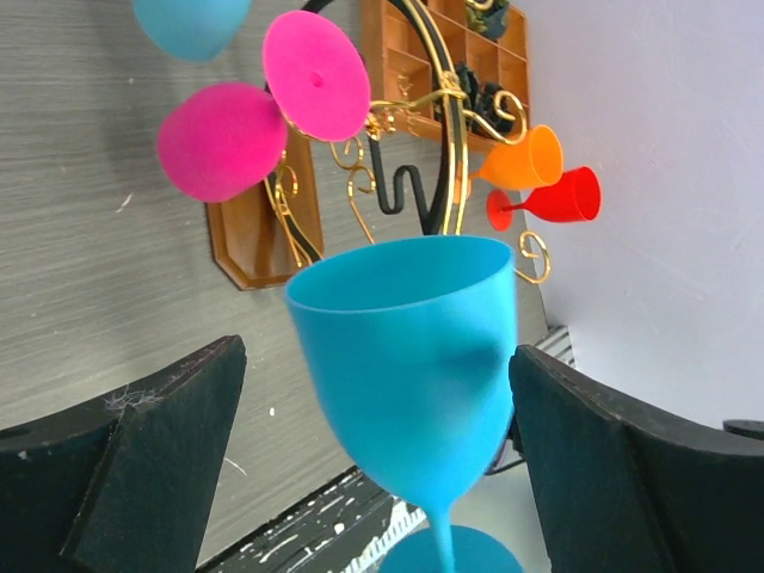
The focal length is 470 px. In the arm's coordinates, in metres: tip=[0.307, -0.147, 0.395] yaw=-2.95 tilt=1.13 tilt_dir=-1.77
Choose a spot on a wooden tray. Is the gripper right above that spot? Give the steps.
Wooden tray: pixel (251, 250)
Where the gripper would land: (375, 342)
Gap right in the image ≈ 0.117 m, ignoring height (the point only appears left of the landing spot because of the viewpoint)
Gap up in the image ≈ 0.097 m
Image right, in the arm's axes = (cos(yaw), sin(yaw)) = (cos(-2.95), sin(-2.95)) = (-0.982, -0.190)
Image up, in the arm's axes = (-sin(yaw), cos(yaw)) = (0.190, -0.982)
Move = gap right · image right + gap up · image up = 0.117 · (-0.982, -0.190) + 0.097 · (0.190, -0.982) = (-0.096, -0.117) m
New position = tip + move = (0.307, -0.147) + (-0.096, -0.117) = (0.211, -0.264) m
Distance to move = √((-0.096)² + (-0.117)²) = 0.151 m
Lined up (within 0.02 m)? 0.151 ≥ 0.02, so no
